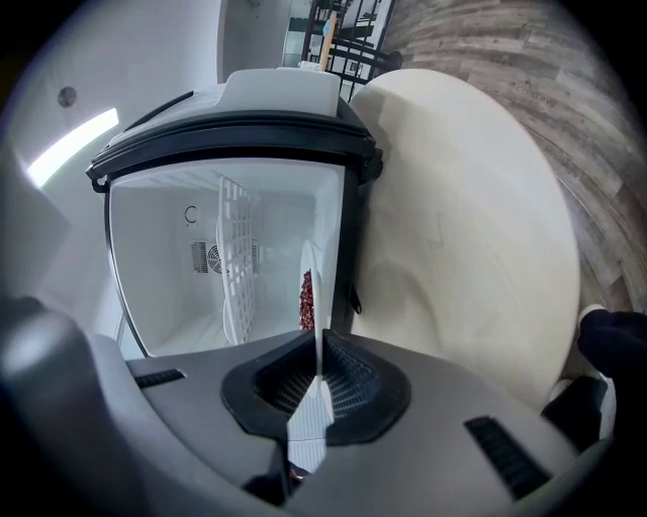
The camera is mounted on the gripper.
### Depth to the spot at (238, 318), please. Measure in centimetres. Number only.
28.0

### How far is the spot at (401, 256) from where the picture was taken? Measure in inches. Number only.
6.0

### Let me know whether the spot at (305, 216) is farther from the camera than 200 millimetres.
yes

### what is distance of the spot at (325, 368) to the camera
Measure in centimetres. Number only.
9.5

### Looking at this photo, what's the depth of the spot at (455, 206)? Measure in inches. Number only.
3.5

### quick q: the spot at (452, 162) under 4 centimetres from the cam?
no

